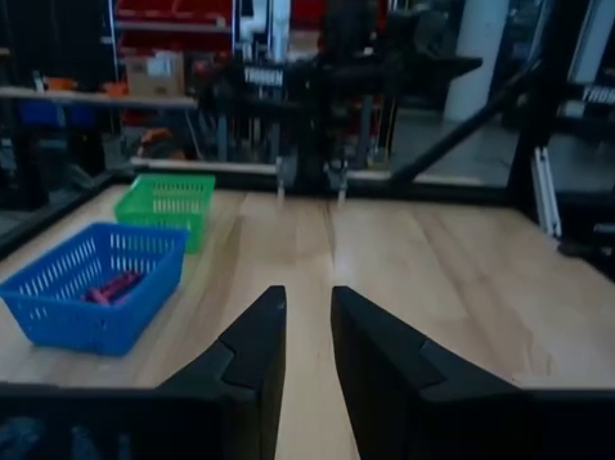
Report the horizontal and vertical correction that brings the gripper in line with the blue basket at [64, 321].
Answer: The sideways and vertical offset from the gripper's axis to the blue basket at [64, 321] is 18.0 centimetres left and 12.1 centimetres down.
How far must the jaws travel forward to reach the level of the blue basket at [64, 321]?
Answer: Ignoring sideways offset, the blue basket at [64, 321] is ahead of the fingertips along the tool axis by 18.8 centimetres.
